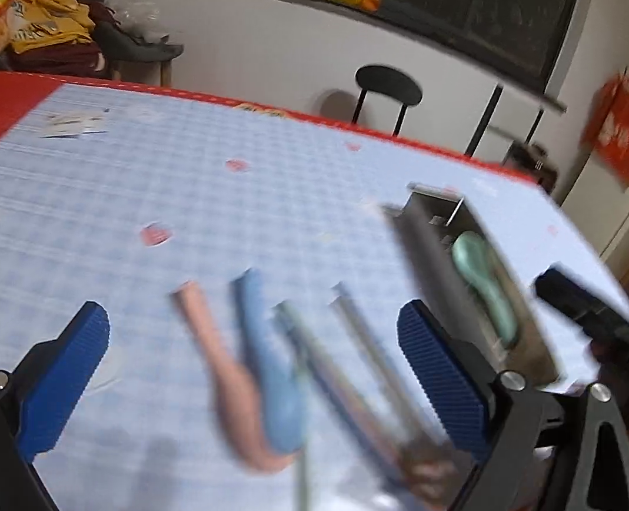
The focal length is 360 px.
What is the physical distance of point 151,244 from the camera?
0.29 m

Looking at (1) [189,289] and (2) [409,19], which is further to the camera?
(2) [409,19]

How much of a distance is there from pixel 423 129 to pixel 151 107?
1.29m

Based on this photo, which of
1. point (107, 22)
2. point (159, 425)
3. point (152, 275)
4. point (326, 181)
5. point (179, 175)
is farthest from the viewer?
point (107, 22)

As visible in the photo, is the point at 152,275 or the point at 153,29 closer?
the point at 152,275

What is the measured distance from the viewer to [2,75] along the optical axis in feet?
1.35

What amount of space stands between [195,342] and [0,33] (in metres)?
0.73

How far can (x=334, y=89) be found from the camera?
4.239ft

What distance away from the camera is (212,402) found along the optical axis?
0.22 meters

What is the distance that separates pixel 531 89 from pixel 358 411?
5.927 ft

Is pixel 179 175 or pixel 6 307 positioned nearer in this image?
pixel 6 307

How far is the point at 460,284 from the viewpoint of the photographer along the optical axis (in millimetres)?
325

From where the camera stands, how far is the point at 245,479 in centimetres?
18.7

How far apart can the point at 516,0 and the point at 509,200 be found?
1356 mm

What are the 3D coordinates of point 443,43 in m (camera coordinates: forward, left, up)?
(1.222, -0.559, 0.819)

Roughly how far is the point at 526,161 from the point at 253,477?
1.54 m

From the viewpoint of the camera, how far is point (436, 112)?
1433 mm

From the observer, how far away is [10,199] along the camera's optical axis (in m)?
0.26

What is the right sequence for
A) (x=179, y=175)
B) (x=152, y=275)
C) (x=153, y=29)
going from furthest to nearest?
(x=153, y=29) → (x=179, y=175) → (x=152, y=275)

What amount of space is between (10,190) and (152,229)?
0.539 ft

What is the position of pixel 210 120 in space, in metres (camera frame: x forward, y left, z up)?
(0.491, 0.150, 0.197)

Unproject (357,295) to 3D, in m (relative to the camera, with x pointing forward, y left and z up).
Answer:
(0.332, -0.040, -0.037)

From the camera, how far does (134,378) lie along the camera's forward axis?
20.6 centimetres
